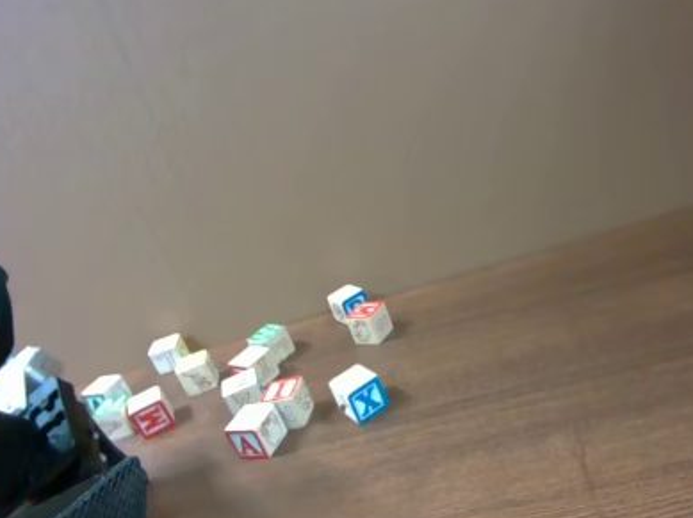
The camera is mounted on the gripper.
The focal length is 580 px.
Operator: distance from camera to the pale cube located at column 255, row 429?
Robot: Around 424 millimetres.
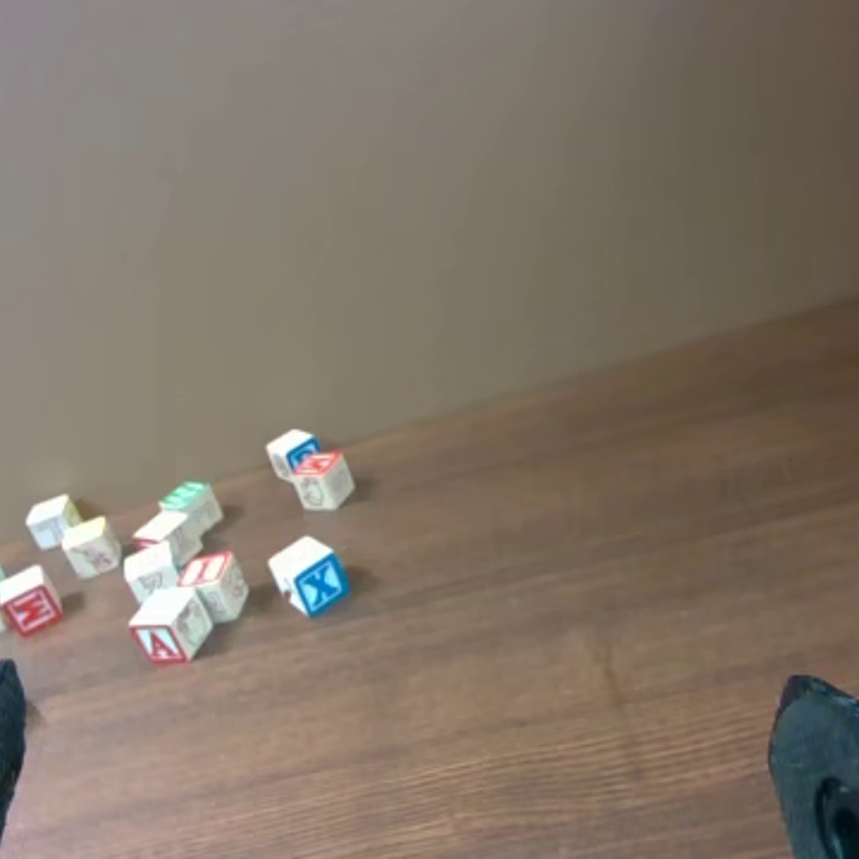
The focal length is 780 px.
Operator: distance from camera to the pale cube located at column 170, row 623?
Robot: Around 425 millimetres.
